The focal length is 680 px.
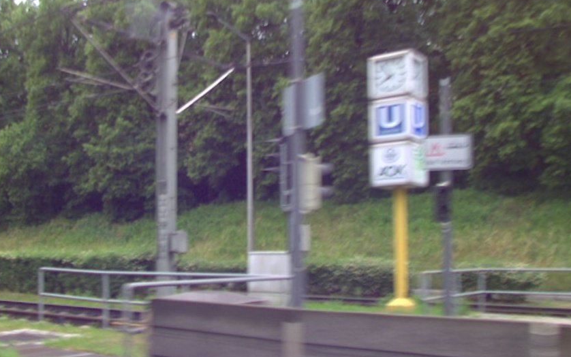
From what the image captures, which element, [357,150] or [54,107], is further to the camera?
[54,107]

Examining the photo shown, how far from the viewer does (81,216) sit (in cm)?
4096

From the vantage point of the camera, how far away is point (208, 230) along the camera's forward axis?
34461mm

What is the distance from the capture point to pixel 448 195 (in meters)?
31.7

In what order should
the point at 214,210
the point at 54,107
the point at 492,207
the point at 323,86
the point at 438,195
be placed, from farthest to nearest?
the point at 54,107
the point at 214,210
the point at 438,195
the point at 492,207
the point at 323,86

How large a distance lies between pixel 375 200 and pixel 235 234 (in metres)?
6.76

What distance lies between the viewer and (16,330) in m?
9.38

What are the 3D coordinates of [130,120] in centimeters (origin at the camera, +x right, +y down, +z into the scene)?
(-893, -325, 3863)

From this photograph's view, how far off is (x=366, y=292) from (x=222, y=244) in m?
14.4

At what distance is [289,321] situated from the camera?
503cm

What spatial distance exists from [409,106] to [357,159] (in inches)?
784

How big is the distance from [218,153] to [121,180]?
5975mm

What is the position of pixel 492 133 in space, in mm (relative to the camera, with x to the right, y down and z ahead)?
(8315, -1699, 29270)

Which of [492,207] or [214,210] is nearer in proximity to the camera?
[492,207]

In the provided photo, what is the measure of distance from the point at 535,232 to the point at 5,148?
97.6ft

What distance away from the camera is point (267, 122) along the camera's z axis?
35.6 metres

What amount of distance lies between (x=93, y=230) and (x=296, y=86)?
3289 cm

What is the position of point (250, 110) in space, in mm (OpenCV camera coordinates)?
(-1895, -3444, 35789)

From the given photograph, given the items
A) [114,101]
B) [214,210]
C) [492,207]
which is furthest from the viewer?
[114,101]

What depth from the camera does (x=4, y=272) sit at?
18.3 meters

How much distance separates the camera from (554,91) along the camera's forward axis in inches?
1131

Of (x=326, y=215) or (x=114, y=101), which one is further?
(x=114, y=101)

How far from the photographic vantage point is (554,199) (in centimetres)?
2895
